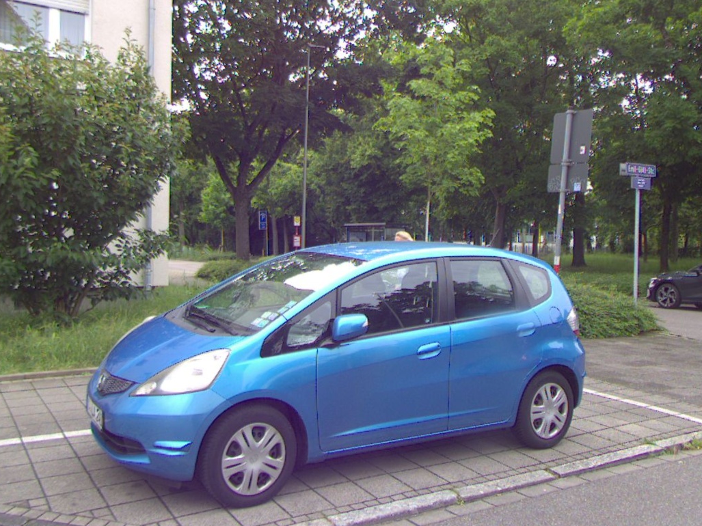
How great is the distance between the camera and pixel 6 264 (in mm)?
8016

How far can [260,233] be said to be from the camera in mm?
63432

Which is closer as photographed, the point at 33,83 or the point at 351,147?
the point at 33,83

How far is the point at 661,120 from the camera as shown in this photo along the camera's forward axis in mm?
19371

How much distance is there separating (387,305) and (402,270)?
1.03 feet

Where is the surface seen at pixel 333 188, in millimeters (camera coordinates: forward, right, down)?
(45455, -1250, -4902)

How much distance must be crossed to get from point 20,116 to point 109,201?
1624 mm

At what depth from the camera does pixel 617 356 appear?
9.19 m

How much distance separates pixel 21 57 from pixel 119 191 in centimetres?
193

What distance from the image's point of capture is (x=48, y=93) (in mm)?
7428

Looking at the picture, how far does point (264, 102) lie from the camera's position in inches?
933

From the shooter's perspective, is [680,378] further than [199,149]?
No

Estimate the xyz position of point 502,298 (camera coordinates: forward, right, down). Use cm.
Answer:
(557, 123, 28)

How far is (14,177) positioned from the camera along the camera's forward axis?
309 inches

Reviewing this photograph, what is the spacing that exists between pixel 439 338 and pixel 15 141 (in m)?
5.72

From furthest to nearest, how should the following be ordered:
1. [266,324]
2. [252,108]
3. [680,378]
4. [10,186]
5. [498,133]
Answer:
[498,133]
[252,108]
[680,378]
[10,186]
[266,324]

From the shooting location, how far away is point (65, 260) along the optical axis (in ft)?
26.9

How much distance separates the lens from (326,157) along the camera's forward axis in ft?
148

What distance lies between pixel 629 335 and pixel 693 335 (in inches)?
52.5

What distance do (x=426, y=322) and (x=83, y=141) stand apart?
5.97m

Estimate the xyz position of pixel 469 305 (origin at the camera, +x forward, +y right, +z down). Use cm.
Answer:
(577, 100, 34)

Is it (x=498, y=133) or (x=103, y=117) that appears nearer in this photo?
(x=103, y=117)

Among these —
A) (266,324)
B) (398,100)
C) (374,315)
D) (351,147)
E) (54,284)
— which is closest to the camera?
(266,324)
